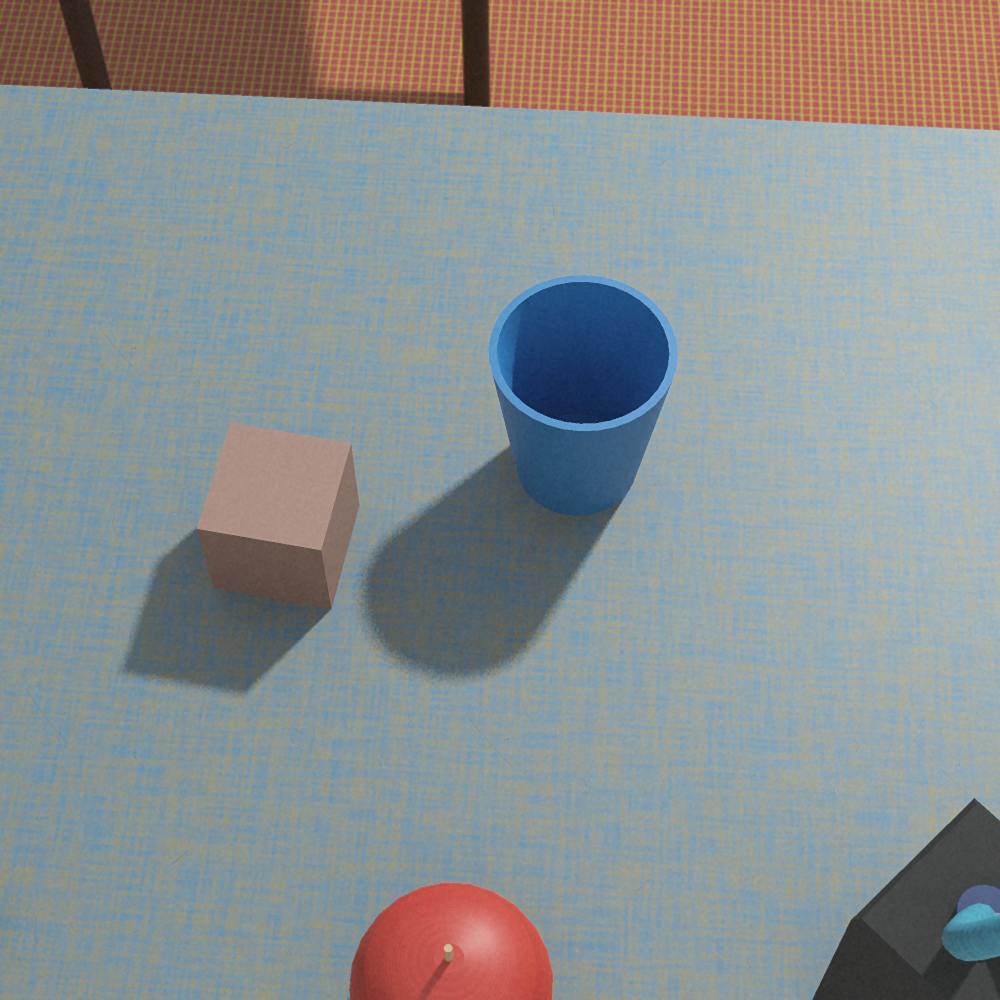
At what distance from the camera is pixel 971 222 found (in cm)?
80.9

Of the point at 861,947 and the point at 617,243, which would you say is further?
the point at 617,243

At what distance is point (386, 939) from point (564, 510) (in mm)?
199

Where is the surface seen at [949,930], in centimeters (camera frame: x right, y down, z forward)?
(12.0, 11.5, 51.5)

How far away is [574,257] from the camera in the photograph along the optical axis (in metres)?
0.801

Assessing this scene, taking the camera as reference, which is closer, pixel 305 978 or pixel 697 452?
pixel 305 978

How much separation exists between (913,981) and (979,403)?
28.7cm

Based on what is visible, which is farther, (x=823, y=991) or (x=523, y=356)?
(x=523, y=356)

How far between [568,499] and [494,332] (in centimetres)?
7.5

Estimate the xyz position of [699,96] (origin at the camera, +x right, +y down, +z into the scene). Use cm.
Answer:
(20.9, -42.3, 201.7)

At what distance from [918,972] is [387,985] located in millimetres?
161

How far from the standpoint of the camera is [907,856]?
2.194ft

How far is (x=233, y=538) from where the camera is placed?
2.246 ft

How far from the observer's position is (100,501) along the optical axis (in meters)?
0.742

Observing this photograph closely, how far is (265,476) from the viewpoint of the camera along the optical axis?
69.5cm

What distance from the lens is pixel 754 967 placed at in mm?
649

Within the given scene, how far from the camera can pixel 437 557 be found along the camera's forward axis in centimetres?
72.9
